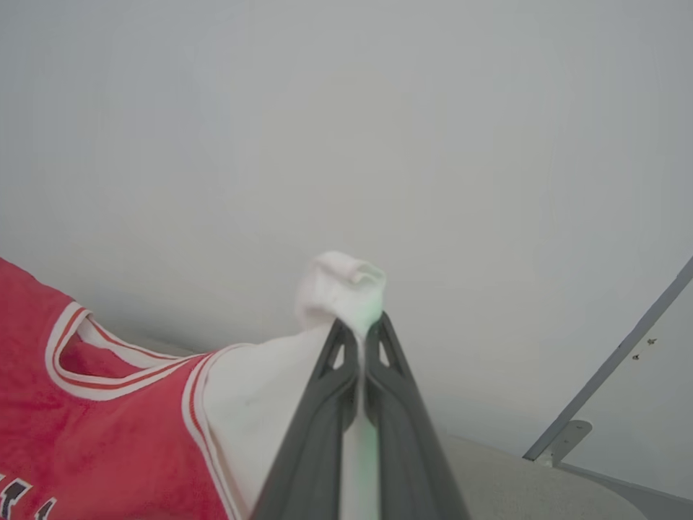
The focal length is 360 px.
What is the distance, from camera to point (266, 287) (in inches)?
23.69

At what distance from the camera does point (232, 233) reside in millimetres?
554

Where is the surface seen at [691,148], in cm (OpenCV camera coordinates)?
(34.1, -11.0, 33.7)

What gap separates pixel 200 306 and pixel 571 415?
2.255 feet

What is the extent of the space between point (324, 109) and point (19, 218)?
66.2 cm

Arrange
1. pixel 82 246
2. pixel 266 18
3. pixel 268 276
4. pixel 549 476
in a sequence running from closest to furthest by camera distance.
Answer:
pixel 266 18
pixel 549 476
pixel 268 276
pixel 82 246

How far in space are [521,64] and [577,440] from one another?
27.17 inches

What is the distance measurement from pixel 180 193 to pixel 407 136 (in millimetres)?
342

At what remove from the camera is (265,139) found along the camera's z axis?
17.70 inches

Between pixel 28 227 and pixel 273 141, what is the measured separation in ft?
1.896

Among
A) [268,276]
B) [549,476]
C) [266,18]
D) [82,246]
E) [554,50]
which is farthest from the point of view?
[82,246]

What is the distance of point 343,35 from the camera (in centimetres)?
36.1

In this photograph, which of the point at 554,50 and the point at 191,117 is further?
the point at 191,117

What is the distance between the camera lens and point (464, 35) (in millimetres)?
334

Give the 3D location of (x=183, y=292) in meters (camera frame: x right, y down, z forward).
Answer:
(-0.300, 0.061, 0.670)

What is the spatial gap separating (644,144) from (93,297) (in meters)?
0.948

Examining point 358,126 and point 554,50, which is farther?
point 358,126

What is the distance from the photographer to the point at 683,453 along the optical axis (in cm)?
62.7

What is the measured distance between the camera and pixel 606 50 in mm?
310

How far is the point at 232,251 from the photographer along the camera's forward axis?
57.5 cm

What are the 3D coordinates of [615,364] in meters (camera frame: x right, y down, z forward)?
(0.420, 0.163, 0.547)

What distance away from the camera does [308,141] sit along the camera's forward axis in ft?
1.431

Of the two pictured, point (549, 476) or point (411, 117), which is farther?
point (549, 476)
